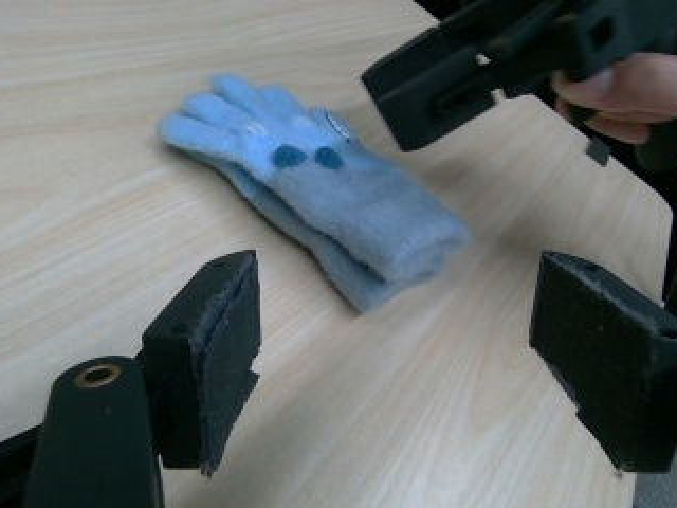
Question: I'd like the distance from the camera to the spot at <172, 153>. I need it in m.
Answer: about 0.196 m

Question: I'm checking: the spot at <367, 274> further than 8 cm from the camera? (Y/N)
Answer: Y

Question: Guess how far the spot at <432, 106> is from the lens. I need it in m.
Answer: about 0.167 m

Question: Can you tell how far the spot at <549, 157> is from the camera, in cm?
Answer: about 35.4 cm

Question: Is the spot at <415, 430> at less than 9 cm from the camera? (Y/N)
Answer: N

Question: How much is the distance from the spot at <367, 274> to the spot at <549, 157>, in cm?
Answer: about 25.2 cm

